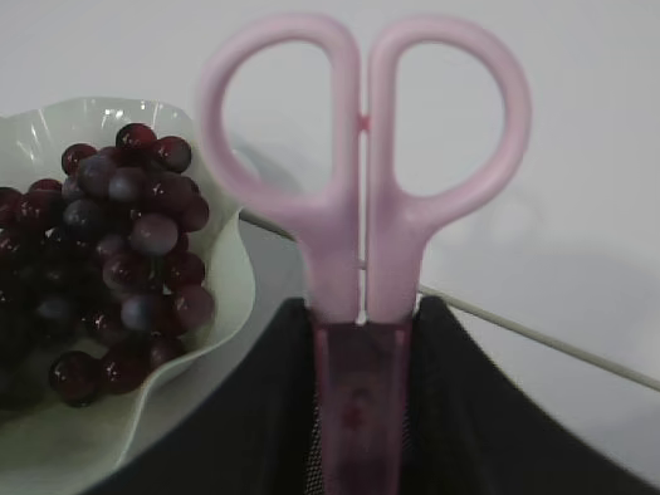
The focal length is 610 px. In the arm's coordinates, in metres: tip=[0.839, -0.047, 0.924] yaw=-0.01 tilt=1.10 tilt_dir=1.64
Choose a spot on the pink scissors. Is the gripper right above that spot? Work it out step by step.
Pink scissors: at (360, 359)
Where the gripper would land: (358, 316)
Error right in the picture ≈ 0.000 m
Error up in the picture ≈ -0.011 m
Picture right, in the arm's axes = (cos(yaw), sin(yaw)) = (cos(-0.01), sin(-0.01)) = (1.000, -0.010)
Picture up, in the arm's axes = (-sin(yaw), cos(yaw)) = (0.010, 1.000)
Move = error right × picture right + error up × picture up = 0.000 × (1.000, -0.010) + (-0.011) × (0.010, 1.000) = (0.000, -0.011) m
Goal = tip + move = (0.839, -0.047) + (0.000, -0.011) = (0.839, -0.058) m
Distance to move = √(0.000² + (-0.011)²) = 0.011 m
Lined up (within 0.02 m)? 0.011 < 0.02, so yes
